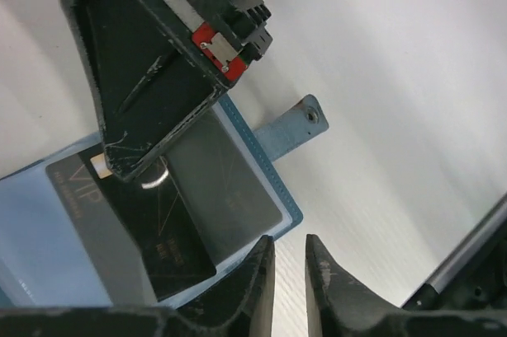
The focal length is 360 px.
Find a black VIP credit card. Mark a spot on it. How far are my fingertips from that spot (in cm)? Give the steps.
Where the fingertips would meet: at (289, 243), depth ≈ 14.9 cm
Black VIP credit card: at (138, 206), depth ≈ 18.2 cm
Ahead = object depth − fingertip depth = 18.2 − 14.9 = 3.3 cm
Right of the fingertips ≈ -7.8 cm
Down from the fingertips ≈ -1.5 cm
Total distance = √(ahead² + right² + down²) = √(3.3² + (-7.8)² + (-1.5)²) = 8.6 cm
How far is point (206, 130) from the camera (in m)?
0.198
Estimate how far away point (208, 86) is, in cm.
13.4
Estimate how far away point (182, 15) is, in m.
0.117
